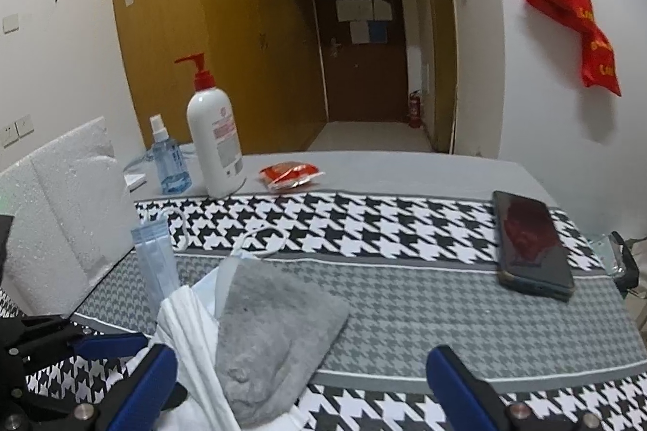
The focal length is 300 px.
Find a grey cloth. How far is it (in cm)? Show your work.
Position in the image: (279, 323)
Opposite edges: (219, 328), (314, 372)
Size in the image = sqrt((314 - 219)**2 + (372 - 328)**2) = 105 px
True size ~ 6.2 cm
Depth = focal length * true size / size in the image = 300 * 6.2 / 105 = 17.7 cm
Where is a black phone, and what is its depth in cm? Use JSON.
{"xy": [533, 255], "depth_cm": 21.0}
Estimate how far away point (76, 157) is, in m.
0.23
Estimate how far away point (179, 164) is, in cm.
42.7
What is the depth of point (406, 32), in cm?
261.8
